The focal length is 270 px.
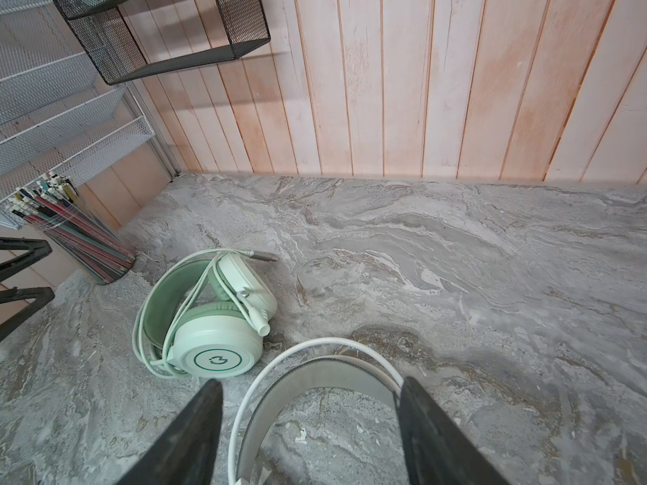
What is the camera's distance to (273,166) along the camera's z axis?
2.272 ft

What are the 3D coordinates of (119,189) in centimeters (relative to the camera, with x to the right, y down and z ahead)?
(-54.1, -13.1, 68.5)

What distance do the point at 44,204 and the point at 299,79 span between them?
0.473 metres

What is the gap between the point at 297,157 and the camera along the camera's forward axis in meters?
0.650

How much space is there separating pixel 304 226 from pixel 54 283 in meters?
0.596

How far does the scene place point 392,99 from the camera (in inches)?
19.70

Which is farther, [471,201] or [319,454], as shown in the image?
[471,201]

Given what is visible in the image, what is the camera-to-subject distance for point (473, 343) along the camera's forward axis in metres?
0.319

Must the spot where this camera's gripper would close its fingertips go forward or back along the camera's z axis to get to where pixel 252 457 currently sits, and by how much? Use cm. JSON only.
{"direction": "forward", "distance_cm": 16.6}

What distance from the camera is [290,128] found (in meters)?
0.607

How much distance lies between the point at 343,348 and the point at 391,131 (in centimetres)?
39.7

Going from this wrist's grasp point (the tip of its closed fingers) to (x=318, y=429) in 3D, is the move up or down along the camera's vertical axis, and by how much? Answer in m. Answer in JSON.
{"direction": "down", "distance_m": 0.134}

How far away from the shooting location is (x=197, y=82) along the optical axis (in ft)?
1.998

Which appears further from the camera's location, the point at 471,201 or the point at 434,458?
the point at 471,201

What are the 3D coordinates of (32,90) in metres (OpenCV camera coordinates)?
(-0.520, -0.255, 0.450)

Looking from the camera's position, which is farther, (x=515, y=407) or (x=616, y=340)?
(x=616, y=340)

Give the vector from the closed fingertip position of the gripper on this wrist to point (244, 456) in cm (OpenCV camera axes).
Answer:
(-6.7, 13.7, 15.7)

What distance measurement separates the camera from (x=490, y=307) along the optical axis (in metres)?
0.344

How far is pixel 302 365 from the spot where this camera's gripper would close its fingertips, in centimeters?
20.8

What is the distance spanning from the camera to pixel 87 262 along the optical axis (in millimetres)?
469

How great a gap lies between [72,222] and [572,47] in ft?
2.586

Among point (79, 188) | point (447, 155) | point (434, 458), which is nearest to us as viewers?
point (434, 458)

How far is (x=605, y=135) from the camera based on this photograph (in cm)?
43.5

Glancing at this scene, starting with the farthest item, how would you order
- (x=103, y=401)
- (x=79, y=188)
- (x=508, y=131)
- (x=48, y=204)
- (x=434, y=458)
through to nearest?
(x=79, y=188)
(x=508, y=131)
(x=48, y=204)
(x=103, y=401)
(x=434, y=458)

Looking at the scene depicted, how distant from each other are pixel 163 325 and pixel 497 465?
1.375 feet

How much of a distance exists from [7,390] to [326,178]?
0.627 metres

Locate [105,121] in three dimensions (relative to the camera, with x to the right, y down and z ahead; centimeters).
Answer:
(-53.0, -27.6, 62.4)
